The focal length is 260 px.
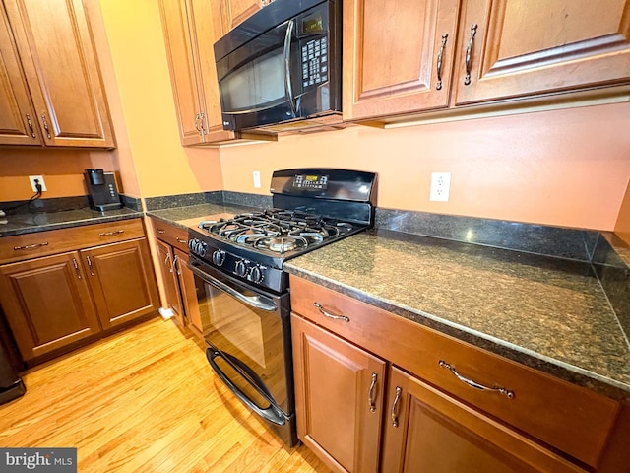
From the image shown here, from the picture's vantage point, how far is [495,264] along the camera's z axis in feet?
2.77

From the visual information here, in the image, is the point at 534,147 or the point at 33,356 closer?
the point at 534,147

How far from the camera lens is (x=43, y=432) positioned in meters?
1.26

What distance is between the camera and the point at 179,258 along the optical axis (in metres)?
1.66

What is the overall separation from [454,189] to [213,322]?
52.4 inches

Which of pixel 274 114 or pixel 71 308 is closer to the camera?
pixel 274 114

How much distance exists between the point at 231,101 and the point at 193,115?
583mm

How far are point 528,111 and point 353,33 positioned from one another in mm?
629

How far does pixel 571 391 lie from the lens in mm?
463

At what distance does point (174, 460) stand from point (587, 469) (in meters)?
1.40

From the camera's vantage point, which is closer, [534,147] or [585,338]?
[585,338]

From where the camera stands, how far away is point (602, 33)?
53 centimetres

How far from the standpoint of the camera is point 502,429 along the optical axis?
0.56m

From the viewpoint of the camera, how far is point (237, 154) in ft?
6.70

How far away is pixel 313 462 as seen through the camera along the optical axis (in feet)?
3.72

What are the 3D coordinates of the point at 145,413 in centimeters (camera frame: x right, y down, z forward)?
(-88, 92, 136)

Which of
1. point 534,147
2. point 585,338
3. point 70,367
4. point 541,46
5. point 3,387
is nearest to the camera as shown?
point 585,338

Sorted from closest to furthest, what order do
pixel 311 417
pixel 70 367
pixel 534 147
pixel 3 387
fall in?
pixel 534 147 < pixel 311 417 < pixel 3 387 < pixel 70 367

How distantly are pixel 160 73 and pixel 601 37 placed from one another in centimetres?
221

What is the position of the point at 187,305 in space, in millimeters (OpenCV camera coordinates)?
(-867, 472, 1772)

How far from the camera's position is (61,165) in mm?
1970

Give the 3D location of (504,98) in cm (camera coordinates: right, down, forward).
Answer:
(48, -35, 66)

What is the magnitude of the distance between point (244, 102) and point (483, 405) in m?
1.38
